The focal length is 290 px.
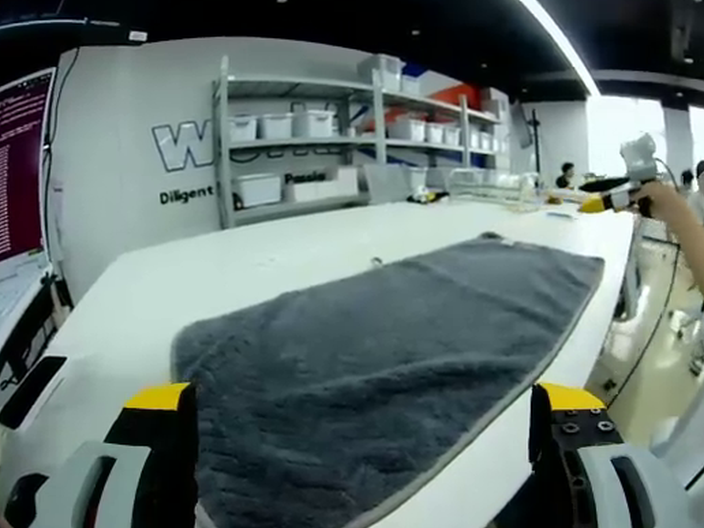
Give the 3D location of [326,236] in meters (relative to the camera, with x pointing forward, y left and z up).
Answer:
(0.805, 0.071, 0.076)

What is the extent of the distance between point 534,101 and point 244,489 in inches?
261.52

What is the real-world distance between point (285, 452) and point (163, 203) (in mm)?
2756

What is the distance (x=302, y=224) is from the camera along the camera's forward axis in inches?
40.55

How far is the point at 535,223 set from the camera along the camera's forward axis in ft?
2.80

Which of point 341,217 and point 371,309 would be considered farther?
point 341,217

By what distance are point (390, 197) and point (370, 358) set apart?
2434 millimetres

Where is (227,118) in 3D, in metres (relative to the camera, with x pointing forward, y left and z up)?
(1.868, 0.964, 1.111)

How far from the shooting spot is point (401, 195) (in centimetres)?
265.0

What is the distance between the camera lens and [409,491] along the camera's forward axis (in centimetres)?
12.8

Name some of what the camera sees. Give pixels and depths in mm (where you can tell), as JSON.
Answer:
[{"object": "long white worktable", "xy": [329, 242]}, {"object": "dark grey terry towel", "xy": [384, 359], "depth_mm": 254}]

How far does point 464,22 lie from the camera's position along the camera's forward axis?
95.73 inches

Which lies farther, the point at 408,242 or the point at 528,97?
the point at 528,97

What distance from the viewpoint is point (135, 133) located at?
187.4cm

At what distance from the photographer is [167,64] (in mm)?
1849

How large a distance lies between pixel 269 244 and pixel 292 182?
2.35m

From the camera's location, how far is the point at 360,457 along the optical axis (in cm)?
15.1

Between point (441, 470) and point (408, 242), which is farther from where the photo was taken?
point (408, 242)
